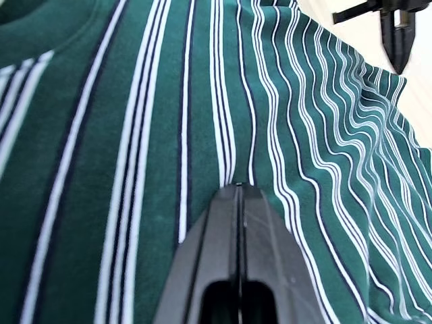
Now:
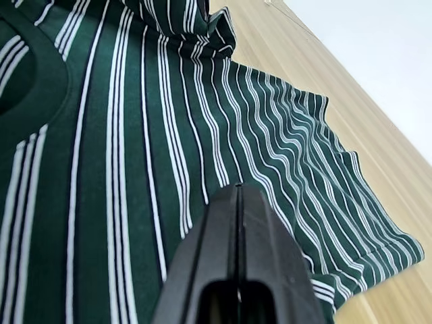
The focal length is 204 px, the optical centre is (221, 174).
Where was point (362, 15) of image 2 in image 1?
out of view
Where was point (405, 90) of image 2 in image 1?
out of view
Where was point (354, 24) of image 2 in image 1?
out of view
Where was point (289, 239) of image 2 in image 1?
on the gripper
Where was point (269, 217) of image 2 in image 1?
on the gripper
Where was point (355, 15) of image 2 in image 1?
out of view
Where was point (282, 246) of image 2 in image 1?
on the gripper
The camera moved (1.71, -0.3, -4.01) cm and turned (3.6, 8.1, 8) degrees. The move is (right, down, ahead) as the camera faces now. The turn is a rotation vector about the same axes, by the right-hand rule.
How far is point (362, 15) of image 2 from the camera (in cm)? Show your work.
Same point in image 1: out of view, so can't triangulate
Estimated depth ~ 60.6 cm
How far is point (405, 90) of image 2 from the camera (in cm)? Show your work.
Same point in image 1: out of view, so can't triangulate
Estimated depth ~ 57.3 cm
